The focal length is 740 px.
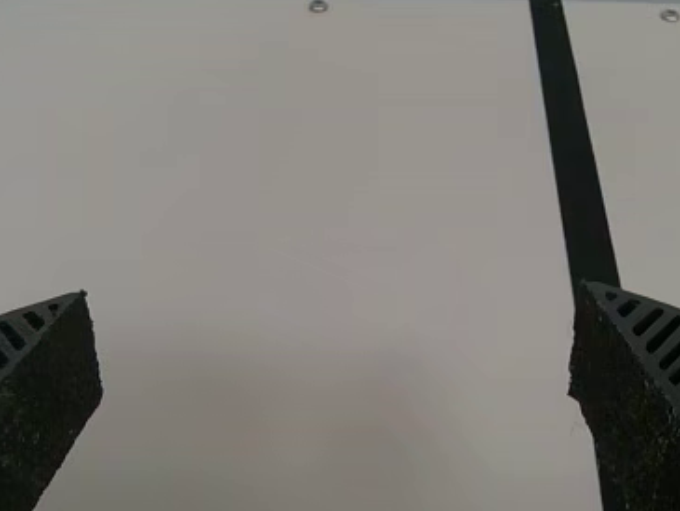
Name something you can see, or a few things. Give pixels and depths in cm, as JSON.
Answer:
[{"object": "table", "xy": [323, 151], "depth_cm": 43.8}]

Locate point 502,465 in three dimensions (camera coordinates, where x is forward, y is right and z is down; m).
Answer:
(0.296, 0.067, 0.087)

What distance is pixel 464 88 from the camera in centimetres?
47.3

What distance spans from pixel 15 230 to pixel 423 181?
8.83 inches

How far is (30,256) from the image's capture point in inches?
15.38

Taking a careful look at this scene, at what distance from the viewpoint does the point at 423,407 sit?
12.45 inches

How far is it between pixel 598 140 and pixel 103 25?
0.355m

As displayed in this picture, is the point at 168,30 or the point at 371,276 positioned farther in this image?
the point at 168,30

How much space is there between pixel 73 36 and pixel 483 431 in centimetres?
41.0

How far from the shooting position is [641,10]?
1.734ft

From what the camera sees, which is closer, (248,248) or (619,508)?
(619,508)

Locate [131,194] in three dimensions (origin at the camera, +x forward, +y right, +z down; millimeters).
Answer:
(420, -116, -33)

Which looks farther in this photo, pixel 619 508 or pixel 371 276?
pixel 371 276

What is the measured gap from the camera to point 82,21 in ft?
1.812

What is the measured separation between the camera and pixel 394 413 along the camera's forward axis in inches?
12.42

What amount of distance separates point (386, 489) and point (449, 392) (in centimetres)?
5.4

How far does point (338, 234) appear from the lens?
1.285 feet

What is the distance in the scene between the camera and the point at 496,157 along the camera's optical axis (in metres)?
0.427
